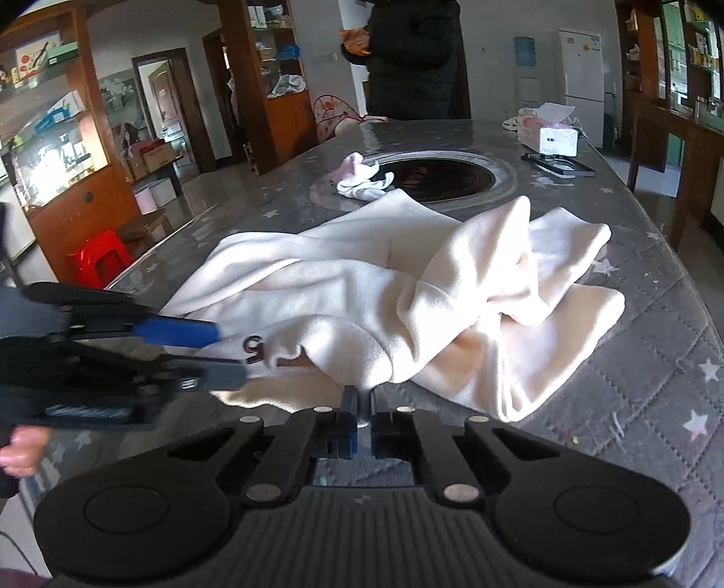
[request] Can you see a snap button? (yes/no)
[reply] No
[request] For the surface at [150, 326] and the surface at [325, 242], which is farther from the camera?
[reply] surface at [325, 242]
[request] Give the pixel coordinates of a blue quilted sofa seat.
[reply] Can't see any blue quilted sofa seat
